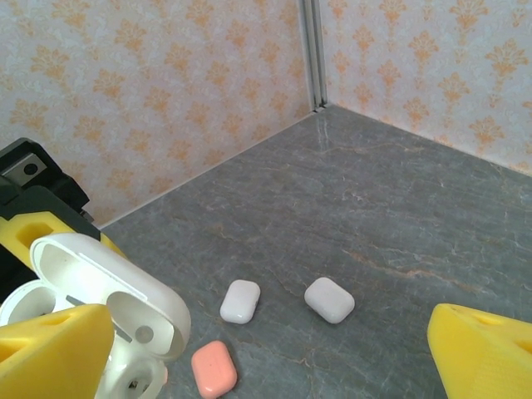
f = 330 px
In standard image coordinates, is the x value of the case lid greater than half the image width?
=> No.
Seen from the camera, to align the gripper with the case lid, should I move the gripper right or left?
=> Left.
